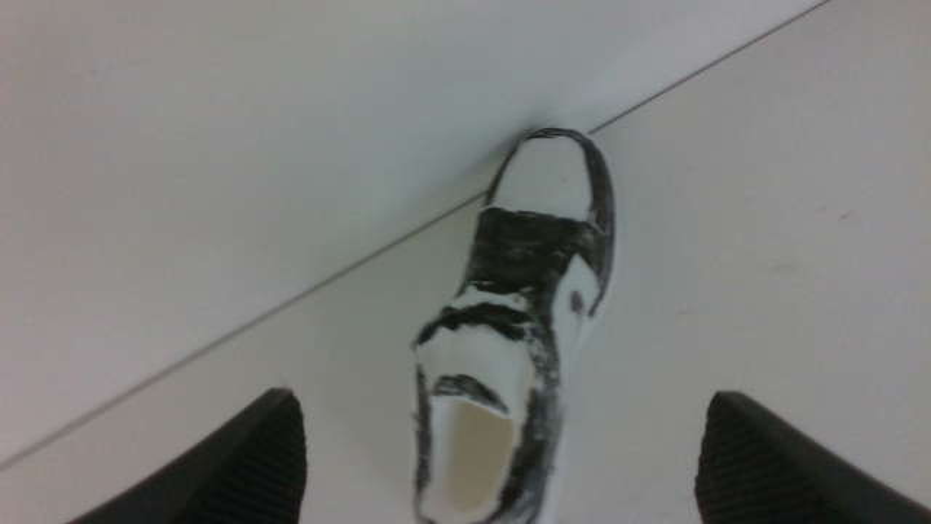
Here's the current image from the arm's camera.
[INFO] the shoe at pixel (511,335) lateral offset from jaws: 0.007 m right
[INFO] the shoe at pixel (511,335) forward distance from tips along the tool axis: 0.085 m
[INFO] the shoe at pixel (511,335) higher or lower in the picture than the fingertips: higher
